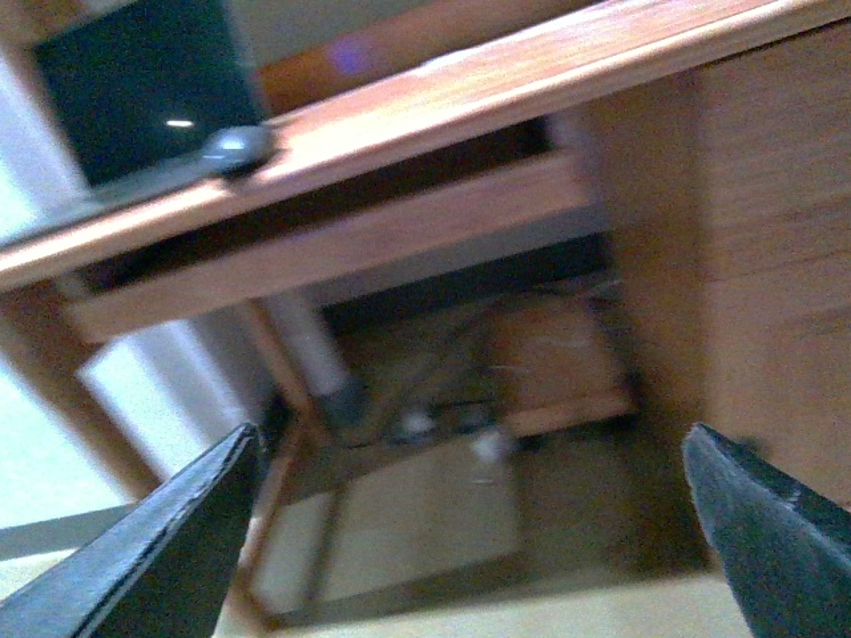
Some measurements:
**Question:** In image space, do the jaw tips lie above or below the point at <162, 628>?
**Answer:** Above.

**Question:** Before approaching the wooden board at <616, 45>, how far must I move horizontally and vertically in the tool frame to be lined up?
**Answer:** Right by 133 mm; up by 54 mm.

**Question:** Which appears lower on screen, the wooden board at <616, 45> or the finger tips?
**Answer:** The finger tips.

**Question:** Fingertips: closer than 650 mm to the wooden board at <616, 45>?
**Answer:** Yes.

